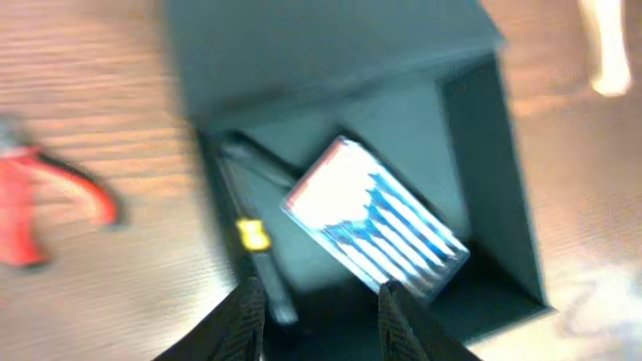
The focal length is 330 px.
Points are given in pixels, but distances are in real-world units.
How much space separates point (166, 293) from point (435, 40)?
264mm

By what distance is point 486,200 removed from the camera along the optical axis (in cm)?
25.7

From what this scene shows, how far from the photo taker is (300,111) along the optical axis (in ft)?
0.865

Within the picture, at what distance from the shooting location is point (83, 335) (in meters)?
0.240

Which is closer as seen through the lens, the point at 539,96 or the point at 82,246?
the point at 82,246

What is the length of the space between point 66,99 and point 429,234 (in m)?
0.290

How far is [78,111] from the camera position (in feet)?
0.769

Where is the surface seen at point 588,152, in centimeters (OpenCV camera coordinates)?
(26.0, -2.8, 31.6)

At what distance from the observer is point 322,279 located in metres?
0.270

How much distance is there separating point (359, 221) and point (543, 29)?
0.254 metres

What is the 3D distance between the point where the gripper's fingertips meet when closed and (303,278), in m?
0.179

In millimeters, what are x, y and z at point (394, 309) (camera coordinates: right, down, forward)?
(16, 30, 75)

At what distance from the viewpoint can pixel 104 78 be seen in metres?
0.237

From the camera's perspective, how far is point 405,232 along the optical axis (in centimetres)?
25.5

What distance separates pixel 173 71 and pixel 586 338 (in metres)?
0.454

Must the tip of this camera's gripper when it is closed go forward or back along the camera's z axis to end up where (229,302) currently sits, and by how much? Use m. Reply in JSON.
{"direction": "back", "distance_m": 0.020}

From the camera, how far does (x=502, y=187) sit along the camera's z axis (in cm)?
23.6

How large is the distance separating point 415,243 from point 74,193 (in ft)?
0.848

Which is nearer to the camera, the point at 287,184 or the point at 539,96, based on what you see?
the point at 287,184

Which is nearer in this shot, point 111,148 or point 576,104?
point 111,148

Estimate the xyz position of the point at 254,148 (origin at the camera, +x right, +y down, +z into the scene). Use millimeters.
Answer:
(-54, -25, 256)

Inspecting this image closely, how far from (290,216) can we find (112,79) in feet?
0.547

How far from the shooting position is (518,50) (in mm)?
298

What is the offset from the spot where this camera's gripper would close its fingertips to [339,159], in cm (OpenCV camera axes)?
(1.3, -5.0, 15.5)

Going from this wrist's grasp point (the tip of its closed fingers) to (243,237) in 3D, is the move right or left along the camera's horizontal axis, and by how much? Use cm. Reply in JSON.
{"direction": "left", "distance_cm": 6.0}
